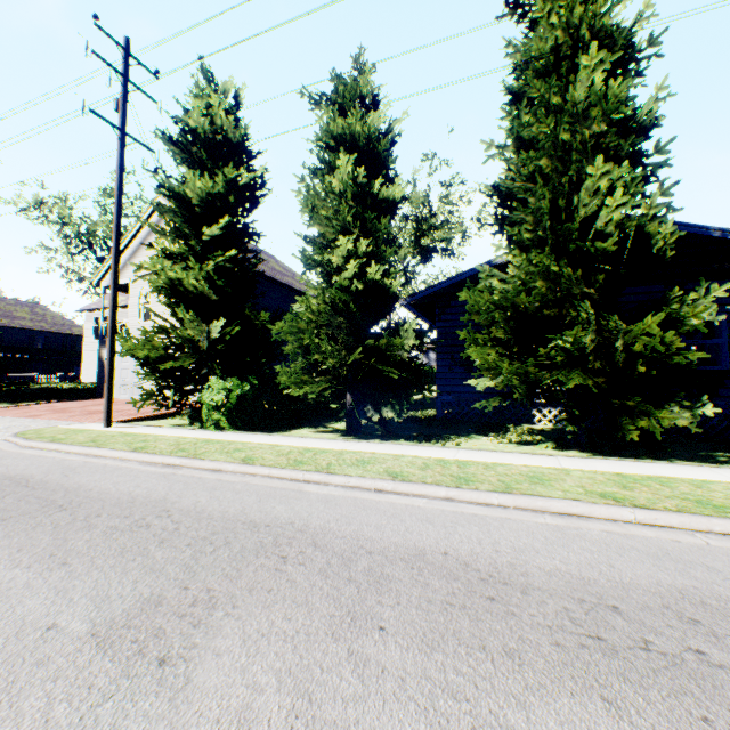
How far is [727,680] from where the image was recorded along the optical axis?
69.2 inches

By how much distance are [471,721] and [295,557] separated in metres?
1.77

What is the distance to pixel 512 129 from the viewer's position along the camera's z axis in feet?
26.9

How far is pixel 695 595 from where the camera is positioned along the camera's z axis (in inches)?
97.7

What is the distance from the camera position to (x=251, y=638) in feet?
6.59

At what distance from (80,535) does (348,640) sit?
286 centimetres

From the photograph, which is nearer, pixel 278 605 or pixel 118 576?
pixel 278 605

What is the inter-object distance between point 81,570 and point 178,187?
1273cm

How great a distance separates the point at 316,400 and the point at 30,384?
2380 cm

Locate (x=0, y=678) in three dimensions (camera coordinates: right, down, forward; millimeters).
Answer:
(-1719, 1477, 1722)

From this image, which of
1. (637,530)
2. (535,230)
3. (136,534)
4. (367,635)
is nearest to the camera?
(367,635)

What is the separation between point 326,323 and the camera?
1024cm

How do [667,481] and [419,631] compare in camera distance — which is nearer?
[419,631]

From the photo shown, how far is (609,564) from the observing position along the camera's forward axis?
2.93m

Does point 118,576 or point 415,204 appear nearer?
point 118,576

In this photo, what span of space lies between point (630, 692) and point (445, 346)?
1171 cm

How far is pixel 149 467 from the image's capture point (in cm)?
620

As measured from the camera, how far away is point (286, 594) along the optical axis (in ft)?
7.98

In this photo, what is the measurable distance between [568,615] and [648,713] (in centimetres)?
68

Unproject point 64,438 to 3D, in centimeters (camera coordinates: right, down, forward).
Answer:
(-699, 171, 849)

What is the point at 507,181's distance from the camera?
29.9 ft

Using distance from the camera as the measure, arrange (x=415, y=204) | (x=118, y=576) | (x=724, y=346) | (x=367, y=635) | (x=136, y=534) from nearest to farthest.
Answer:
1. (x=367, y=635)
2. (x=118, y=576)
3. (x=136, y=534)
4. (x=724, y=346)
5. (x=415, y=204)

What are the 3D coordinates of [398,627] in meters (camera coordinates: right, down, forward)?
(0.19, 1.52, 2.11)
